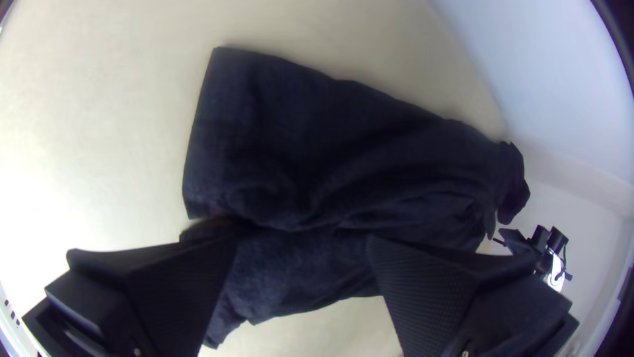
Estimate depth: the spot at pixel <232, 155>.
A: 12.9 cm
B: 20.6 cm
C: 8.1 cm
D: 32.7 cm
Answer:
A
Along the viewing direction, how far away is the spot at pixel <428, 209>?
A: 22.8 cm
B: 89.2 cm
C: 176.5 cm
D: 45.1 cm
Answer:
A
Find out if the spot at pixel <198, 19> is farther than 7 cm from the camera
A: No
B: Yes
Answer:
B
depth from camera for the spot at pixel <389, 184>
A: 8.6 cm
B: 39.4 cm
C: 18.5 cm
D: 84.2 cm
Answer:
C
